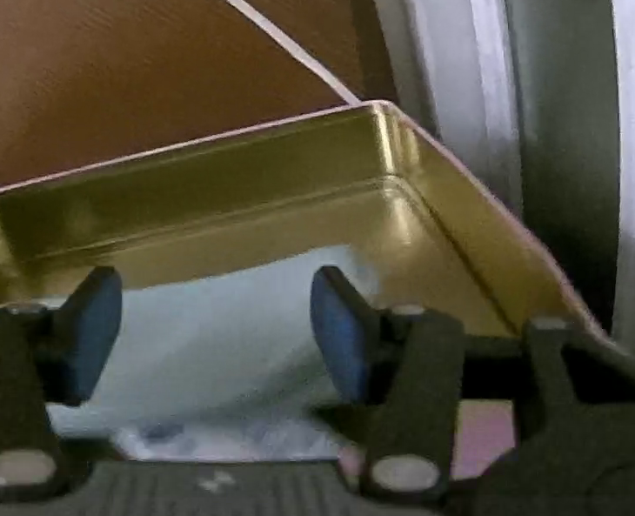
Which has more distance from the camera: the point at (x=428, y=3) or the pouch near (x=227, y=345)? The point at (x=428, y=3) is more distant.
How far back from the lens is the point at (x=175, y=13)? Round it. I'd estimate 44 centimetres.
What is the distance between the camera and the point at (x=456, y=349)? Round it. The point at (x=456, y=349) sits about 9 centimetres away.
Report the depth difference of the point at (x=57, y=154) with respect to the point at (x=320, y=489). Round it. About 40 centimetres further away.
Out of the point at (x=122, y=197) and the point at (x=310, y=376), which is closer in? The closer one is the point at (x=310, y=376).
